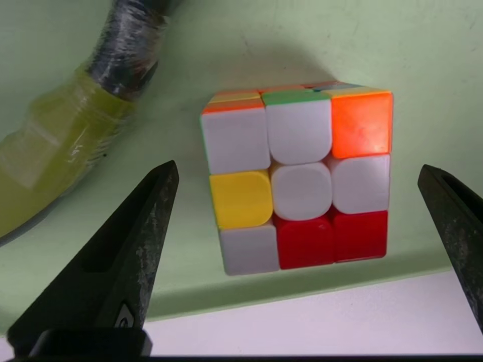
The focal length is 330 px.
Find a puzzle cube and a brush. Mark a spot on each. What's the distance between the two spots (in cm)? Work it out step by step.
Puzzle cube: pixel (298, 176), depth ≈ 9.6 cm
Brush: pixel (46, 150), depth ≈ 11.2 cm
Gap across the image ≈ 8.7 cm
Depth gap = 11.2 - 9.6 = 1.6 cm
Straight-line distance = √(gap across the image² + depth gap²) = √(8.7² + 1.6²) = 8.8 cm
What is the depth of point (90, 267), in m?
0.075
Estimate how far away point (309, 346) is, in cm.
20.1
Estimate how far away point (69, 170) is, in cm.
11.8
